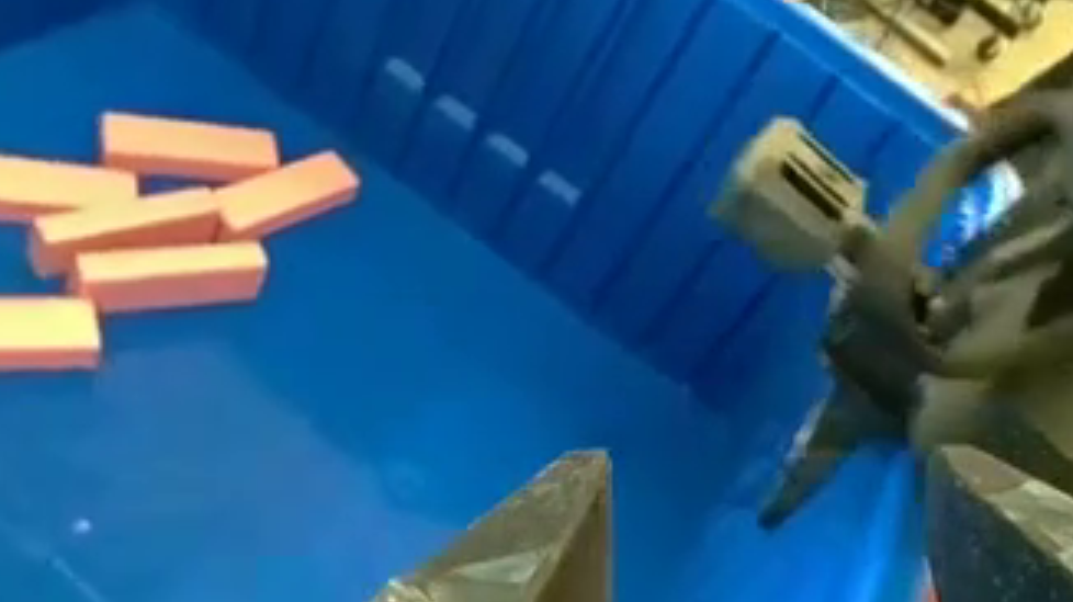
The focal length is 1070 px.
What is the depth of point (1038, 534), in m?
0.083
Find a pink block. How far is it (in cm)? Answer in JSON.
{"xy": [139, 277], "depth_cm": 35.8}
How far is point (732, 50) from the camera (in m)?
0.400
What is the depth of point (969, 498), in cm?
9.4
